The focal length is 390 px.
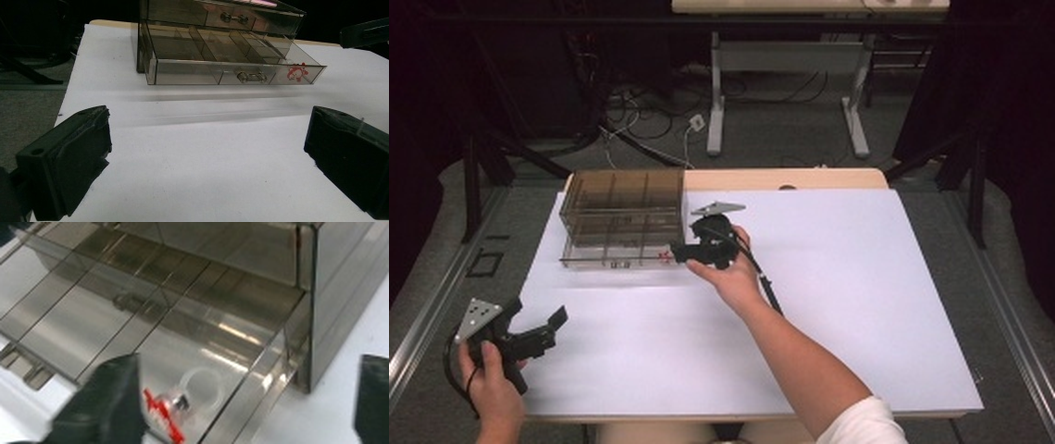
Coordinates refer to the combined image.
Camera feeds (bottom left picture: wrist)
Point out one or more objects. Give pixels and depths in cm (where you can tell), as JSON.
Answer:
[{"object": "drawer", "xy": [108, 335], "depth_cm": 26.2}, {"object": "ring", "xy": [197, 391]}]

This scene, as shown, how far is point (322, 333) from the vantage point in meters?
0.172

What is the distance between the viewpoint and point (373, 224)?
0.175 meters

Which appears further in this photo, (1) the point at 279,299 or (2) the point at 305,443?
(1) the point at 279,299

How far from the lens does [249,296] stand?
25.1cm

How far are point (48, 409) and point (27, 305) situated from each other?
10.3 centimetres

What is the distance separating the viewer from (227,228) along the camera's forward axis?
152 mm

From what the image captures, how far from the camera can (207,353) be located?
0.232m

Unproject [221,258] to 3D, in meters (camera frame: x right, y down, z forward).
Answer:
(0.012, -0.031, 0.167)

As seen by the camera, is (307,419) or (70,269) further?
(70,269)

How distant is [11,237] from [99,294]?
0.226ft

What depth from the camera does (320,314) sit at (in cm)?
16.0

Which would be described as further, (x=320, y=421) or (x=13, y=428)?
(x=13, y=428)

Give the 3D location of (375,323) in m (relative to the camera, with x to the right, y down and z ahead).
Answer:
(0.106, -0.006, 0.220)

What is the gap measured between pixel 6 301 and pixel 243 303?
176 millimetres

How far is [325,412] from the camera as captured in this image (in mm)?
191

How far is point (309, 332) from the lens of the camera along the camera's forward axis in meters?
0.161
